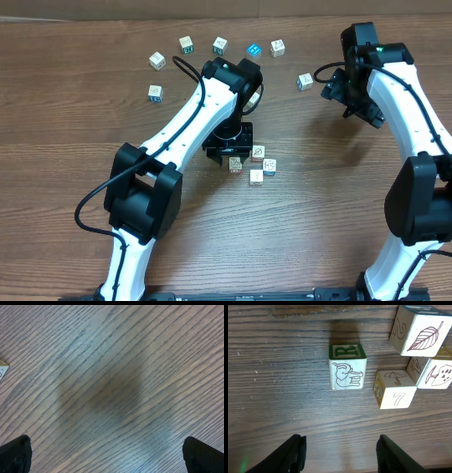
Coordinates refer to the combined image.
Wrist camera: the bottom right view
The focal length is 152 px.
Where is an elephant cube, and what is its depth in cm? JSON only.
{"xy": [347, 370], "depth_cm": 12.2}
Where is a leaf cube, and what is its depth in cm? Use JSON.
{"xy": [422, 330], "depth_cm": 10.4}
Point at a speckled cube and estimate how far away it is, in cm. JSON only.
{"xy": [441, 372], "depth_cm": 12.9}
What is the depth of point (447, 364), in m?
0.124
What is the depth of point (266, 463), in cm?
6.0
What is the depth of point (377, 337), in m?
0.137
